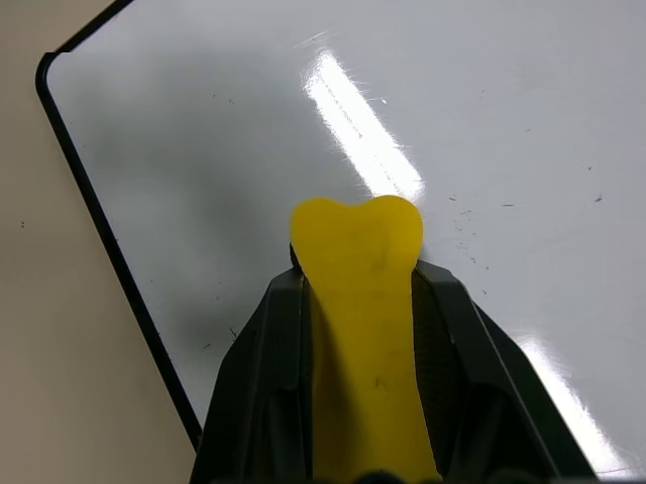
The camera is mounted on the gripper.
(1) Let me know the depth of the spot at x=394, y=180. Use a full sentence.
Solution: Looking through the camera, the spot at x=394, y=180 is about 11.5 cm away.
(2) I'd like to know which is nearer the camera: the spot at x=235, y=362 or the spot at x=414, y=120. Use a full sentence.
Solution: From the camera's viewpoint, the closer of the spot at x=235, y=362 and the spot at x=414, y=120 is the spot at x=235, y=362.
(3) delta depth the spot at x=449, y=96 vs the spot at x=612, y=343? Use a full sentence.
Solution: The extra depth of the spot at x=449, y=96 over the spot at x=612, y=343 is 2.0 cm.
